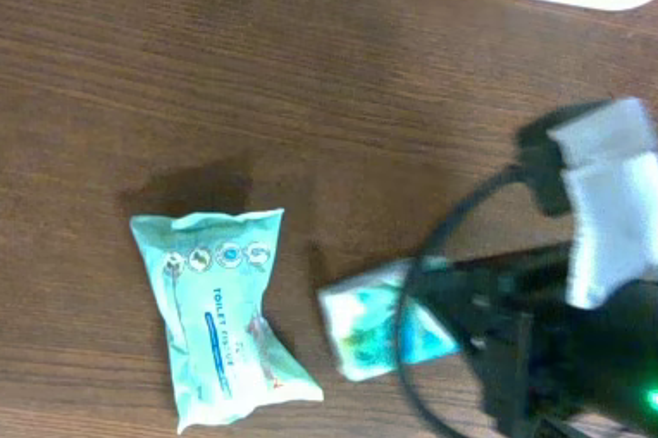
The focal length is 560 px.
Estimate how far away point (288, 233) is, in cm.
32.9
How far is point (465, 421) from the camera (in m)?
0.347
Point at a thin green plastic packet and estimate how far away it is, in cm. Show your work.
Location: (209, 252)
Opposite edges: (205, 215), (249, 411)
Size in pixels = sqrt((249 - 205)^2 + (411 - 215)^2) = 201 px
Physical size ≈ 10.9 cm
Depth = focal length * physical size / size in pixels = 560 * 10.9 / 201 = 30.4 cm
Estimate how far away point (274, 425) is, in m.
0.333
